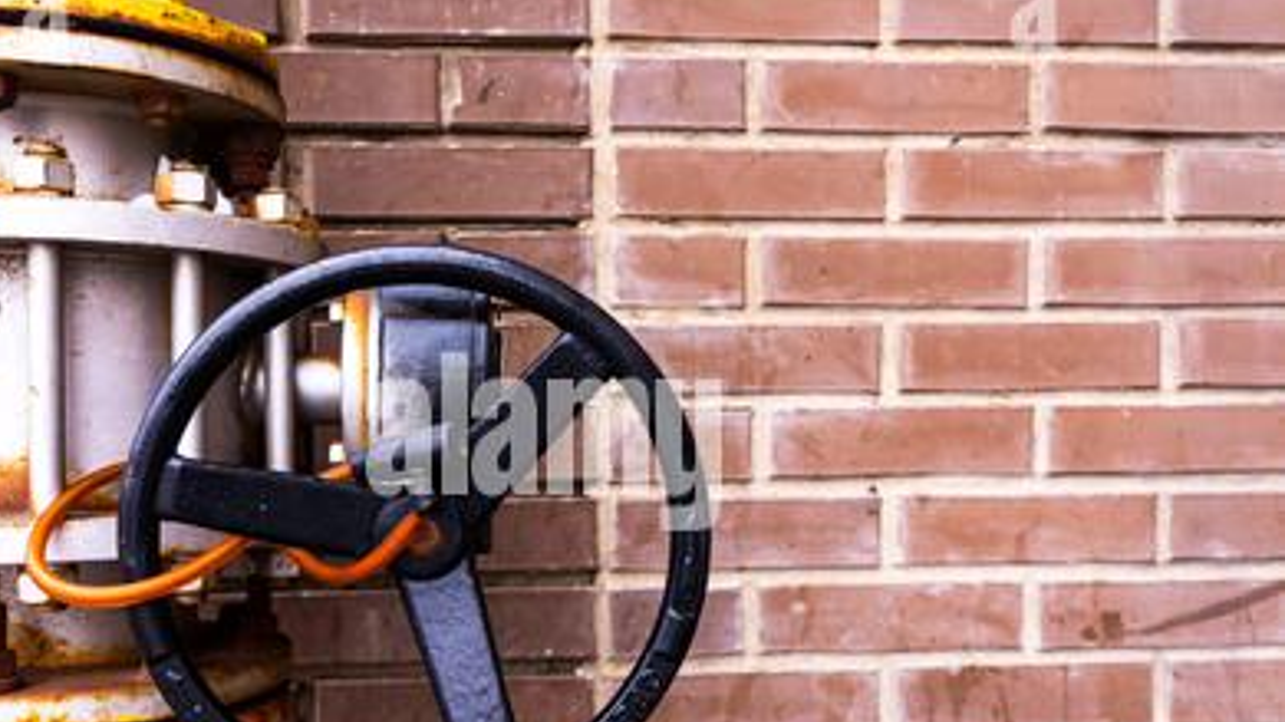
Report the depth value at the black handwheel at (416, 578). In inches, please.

~45.0 in

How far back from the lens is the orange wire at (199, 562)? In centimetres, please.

~112.4 cm

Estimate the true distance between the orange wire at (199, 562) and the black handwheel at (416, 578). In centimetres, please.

~15.1 cm

